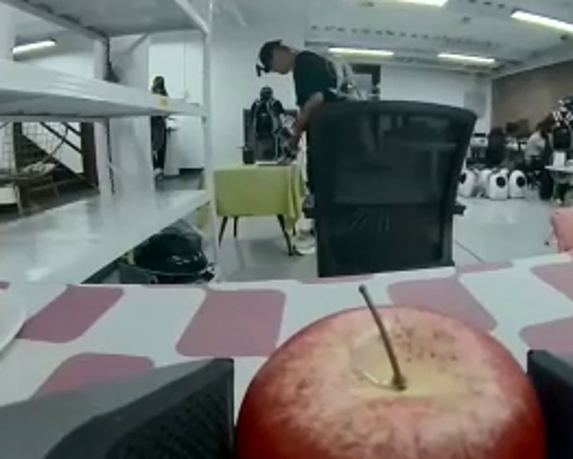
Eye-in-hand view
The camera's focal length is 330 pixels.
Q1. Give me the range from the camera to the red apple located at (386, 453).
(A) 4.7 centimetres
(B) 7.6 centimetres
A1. B

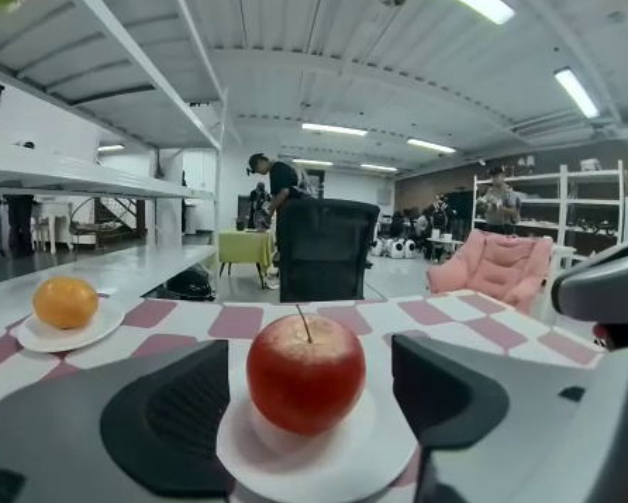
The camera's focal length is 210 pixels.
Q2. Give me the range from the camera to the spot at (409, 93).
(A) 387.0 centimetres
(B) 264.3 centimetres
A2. B

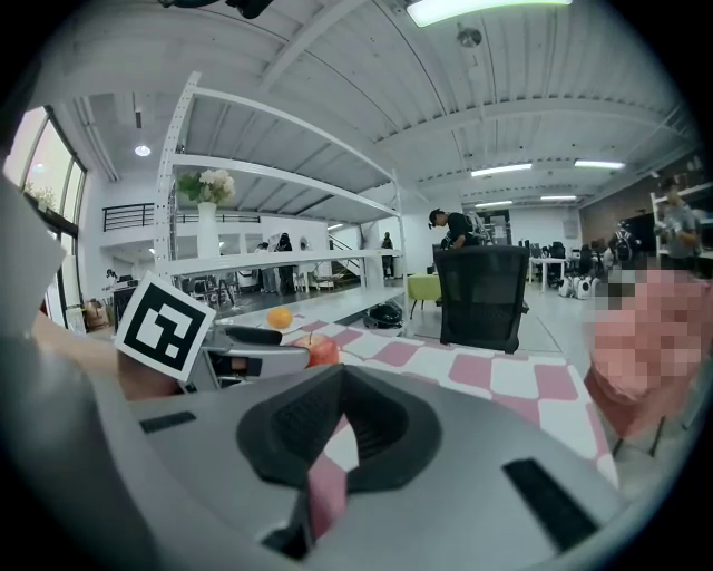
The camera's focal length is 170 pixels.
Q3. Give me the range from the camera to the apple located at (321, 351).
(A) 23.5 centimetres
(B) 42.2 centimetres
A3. A

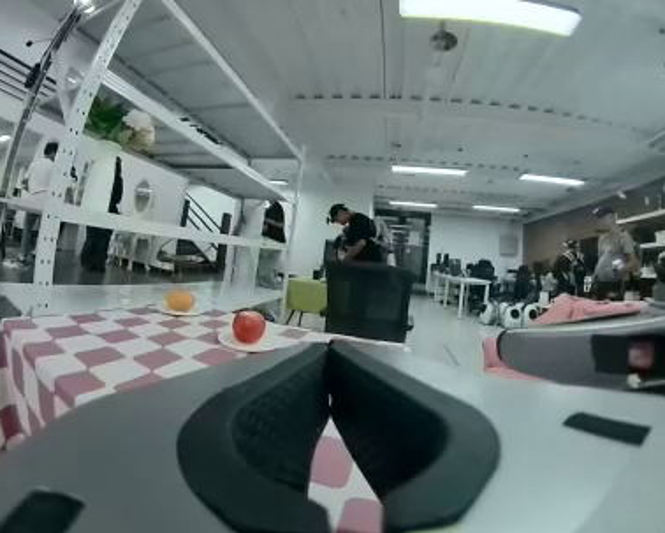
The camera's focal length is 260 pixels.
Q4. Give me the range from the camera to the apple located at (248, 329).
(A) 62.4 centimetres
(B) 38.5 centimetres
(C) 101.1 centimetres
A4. A

